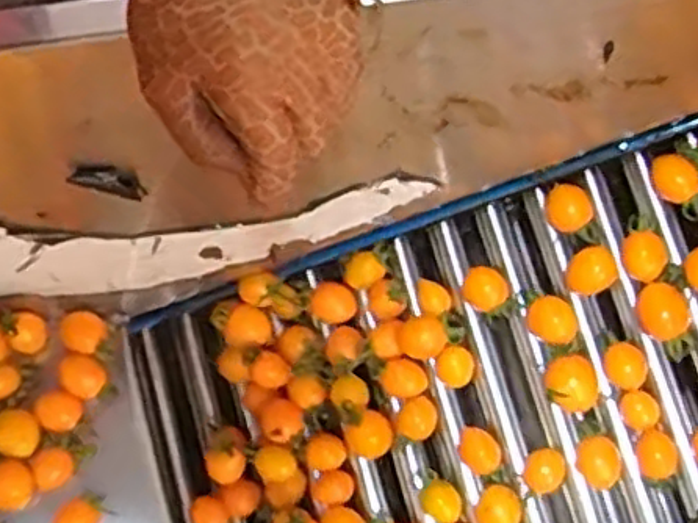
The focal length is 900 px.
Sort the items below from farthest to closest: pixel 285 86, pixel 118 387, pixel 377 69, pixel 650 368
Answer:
1. pixel 118 387
2. pixel 650 368
3. pixel 377 69
4. pixel 285 86

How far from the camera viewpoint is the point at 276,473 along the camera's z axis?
1.801 ft

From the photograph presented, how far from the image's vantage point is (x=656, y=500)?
1.645 ft

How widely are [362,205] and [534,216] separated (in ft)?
0.37

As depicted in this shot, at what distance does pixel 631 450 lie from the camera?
1.670ft

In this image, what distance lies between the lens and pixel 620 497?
1.674 ft

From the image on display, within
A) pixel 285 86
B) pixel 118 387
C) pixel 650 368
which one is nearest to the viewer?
pixel 285 86

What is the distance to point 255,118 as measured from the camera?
352mm

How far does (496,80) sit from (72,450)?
1.069ft

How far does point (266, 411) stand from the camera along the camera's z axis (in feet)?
1.86

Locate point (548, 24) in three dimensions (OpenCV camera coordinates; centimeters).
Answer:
(9.2, -10.9, 41.5)

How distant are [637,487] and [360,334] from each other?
0.624ft

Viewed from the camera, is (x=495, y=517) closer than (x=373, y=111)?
No

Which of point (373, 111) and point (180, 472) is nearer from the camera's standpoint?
point (373, 111)

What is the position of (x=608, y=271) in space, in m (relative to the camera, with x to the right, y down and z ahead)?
(0.150, 0.006, 0.517)

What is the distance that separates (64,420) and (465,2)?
0.33 meters

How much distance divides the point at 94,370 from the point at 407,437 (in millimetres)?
196

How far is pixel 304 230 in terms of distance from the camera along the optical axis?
52.5 centimetres

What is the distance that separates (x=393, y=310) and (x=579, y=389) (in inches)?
4.94

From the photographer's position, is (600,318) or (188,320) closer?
(600,318)

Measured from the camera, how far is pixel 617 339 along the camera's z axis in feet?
1.73

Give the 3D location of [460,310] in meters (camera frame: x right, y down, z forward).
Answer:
(0.070, 0.031, 0.558)

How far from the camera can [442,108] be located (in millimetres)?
455
